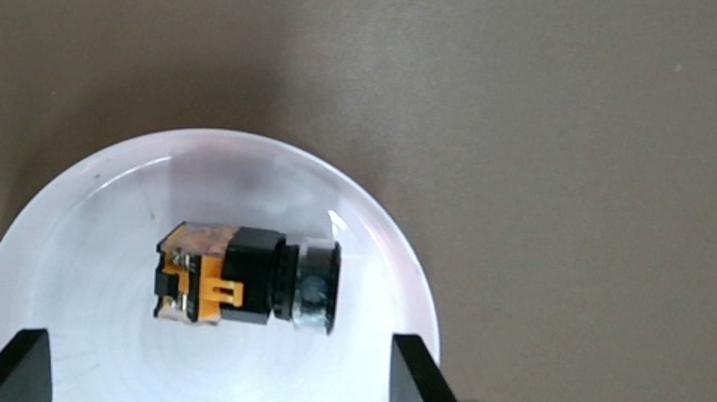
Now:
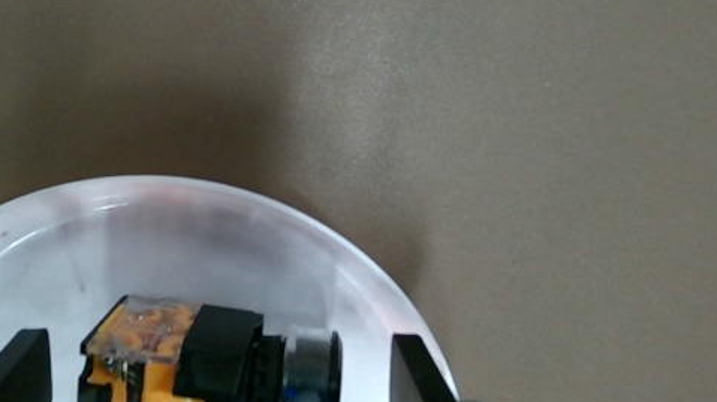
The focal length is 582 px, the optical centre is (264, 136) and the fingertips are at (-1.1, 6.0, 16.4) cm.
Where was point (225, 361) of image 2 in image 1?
[257, 257]
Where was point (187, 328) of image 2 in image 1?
[230, 239]
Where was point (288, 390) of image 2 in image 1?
[301, 278]
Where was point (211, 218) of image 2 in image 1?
[246, 163]
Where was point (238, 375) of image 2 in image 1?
[266, 267]
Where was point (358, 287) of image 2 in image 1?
[355, 212]
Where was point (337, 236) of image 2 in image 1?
[338, 172]
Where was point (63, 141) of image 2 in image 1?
[136, 108]
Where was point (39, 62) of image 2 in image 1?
[119, 50]
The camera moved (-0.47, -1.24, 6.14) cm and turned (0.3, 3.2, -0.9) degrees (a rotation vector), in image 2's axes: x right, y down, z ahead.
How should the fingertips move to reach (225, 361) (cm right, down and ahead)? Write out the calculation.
Match in image 1: (257, 257)
Lens distortion: small
Corrected for the turn = (257, 257) rotated by (-0.3, -3.2, 0.9) degrees = (222, 260)
Shift in y = 260 - 361 = -101 px
Pixels from centre = 260 - 136 = 124 px
Depth = (focal length * move down - pixels from centre * move ahead) / shift = (582 * (-1.24) - 124 * 6.14) / (-101) = (-721.68 - 761.36) / (-101) = -1483.04 / (-101) = 14.7 cm
Right of the camera = (x - centre x) * depth / focal length = (225 - 264) * 14.7 / 582 = -1.0 cm
Down from the camera = (y - centre y) * depth / focal length = (361 - 136) * 14.7 / 582 = 5.7 cm
Offset = (right, down, depth) - fingertips = (-1.0, 5.7, 14.7) - (-1.1, 6.0, 16.4) = (0.1, -0.3, -1.7) cm
Between the fingers? yes
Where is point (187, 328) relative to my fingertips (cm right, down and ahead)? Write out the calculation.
Match in image 1: (230, 239)
Lens distortion: small
Corrected for the turn = (230, 239) rotated by (-0.3, -3.2, 0.9) degrees = (196, 242)
Shift in y = 242 - 328 = -86 px
Pixels from centre = 242 - 136 = 106 px
Depth = (focal length * move down - pixels from centre * move ahead) / shift = (582 * (-1.24) - 106 * 6.14) / (-86) = (-721.68 - 650.84) / (-86) = -1372.52 / (-86) = 16.0 cm
Right of the camera = (x - centre x) * depth / focal length = (187 - 264) * 16.0 / 582 = -2.1 cm
Down from the camera = (y - centre y) * depth / focal length = (328 - 136) * 16.0 / 582 = 5.3 cm
Offset = (right, down, depth) - fingertips = (-2.1, 5.3, 16.0) - (-1.1, 6.0, 16.4) = (-1.0, -0.7, -0.4) cm
Between the fingers? yes
